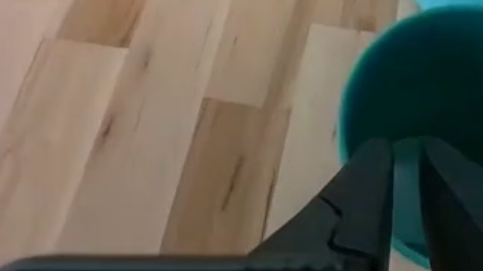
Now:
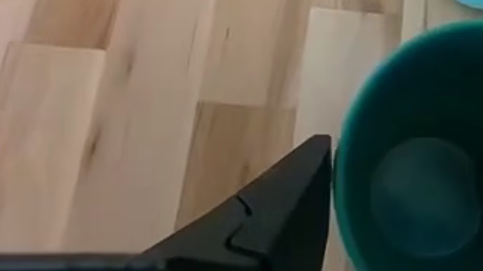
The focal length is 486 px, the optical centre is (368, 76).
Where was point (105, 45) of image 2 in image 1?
[127, 44]
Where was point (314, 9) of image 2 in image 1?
[314, 25]
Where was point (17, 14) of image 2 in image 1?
[53, 13]
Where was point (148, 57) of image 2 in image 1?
[164, 57]
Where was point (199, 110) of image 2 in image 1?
[204, 105]
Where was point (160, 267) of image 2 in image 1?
on the gripper
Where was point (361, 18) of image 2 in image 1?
[355, 35]
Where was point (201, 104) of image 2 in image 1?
[206, 100]
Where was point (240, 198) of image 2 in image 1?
on the gripper
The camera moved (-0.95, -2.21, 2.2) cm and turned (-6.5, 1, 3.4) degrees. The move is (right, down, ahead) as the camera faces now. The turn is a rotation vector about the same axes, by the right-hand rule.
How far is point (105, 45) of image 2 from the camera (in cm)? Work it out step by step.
Match in image 1: (127, 44)
Lens distortion: small
Without the rotation = (127, 44) rotated by (6.5, -1, -3.4) degrees = (110, 2)
Disparity in y = 2 - 45 = -43 px
Pixels from centre = 2 - 76 = -74 px
Depth = (focal length * move down - pixels from centre * move ahead) / disparity = (486 * (-2.21) - (-74) * 2.2) / (-43) = (-1074.06 - (-162.8)) / (-43) = -911.26 / (-43) = 21.2 cm
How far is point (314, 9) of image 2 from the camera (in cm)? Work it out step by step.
Match in image 1: (314, 25)
Lens distortion: small
Without the rotation = (314, 25) rotated by (6.5, -1, -3.4) degrees = (300, -28)
Disparity in y = -28 - 9 = -37 px
Pixels from centre = -28 - 76 = -104 px
Depth = (focal length * move down - pixels from centre * move ahead) / disparity = (486 * (-2.21) - (-104) * 2.2) / (-37) = (-1074.06 - (-228.8)) / (-37) = -845.26 / (-37) = 22.8 cm
